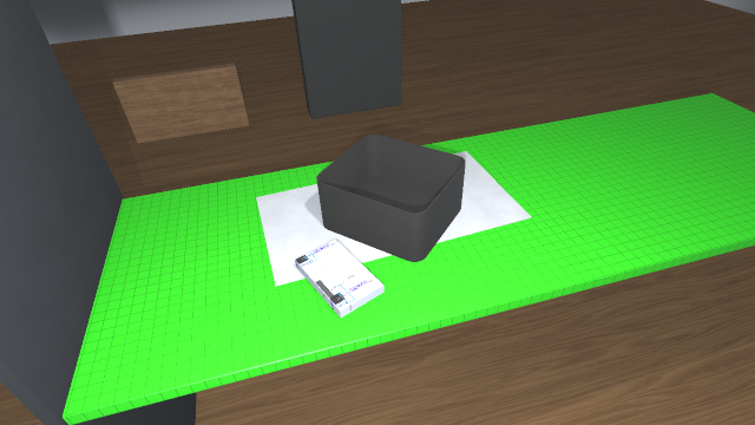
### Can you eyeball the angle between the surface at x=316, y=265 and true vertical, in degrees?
90

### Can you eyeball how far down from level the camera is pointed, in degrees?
38

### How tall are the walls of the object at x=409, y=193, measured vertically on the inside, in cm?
12.7

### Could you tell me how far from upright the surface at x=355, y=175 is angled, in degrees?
0

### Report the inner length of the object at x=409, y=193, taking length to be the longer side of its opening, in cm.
26.1

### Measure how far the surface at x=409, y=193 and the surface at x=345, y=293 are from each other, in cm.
37.3

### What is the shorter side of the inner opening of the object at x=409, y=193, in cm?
23.4

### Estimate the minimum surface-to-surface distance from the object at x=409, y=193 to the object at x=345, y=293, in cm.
3.6

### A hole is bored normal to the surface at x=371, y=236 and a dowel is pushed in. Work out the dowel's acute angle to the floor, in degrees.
0

